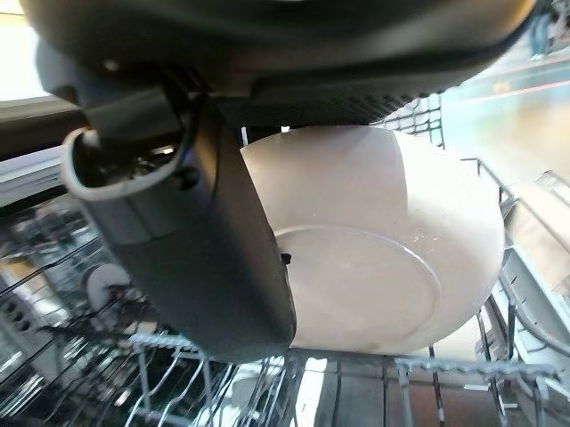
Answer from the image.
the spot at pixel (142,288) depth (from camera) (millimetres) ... 66
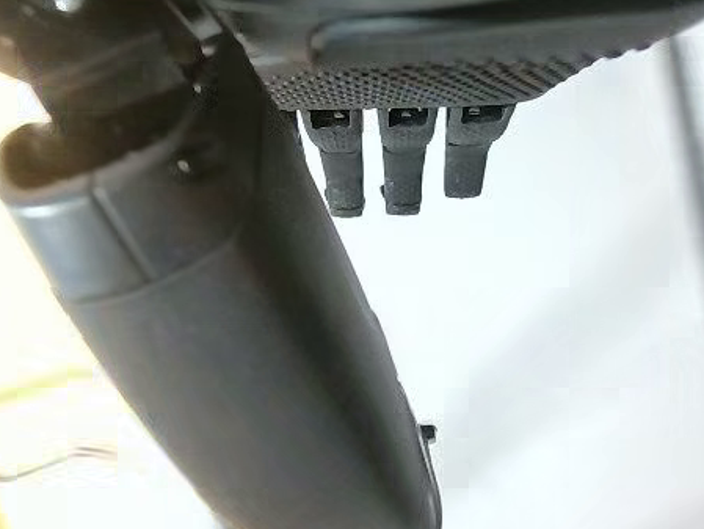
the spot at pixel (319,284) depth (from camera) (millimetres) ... 64
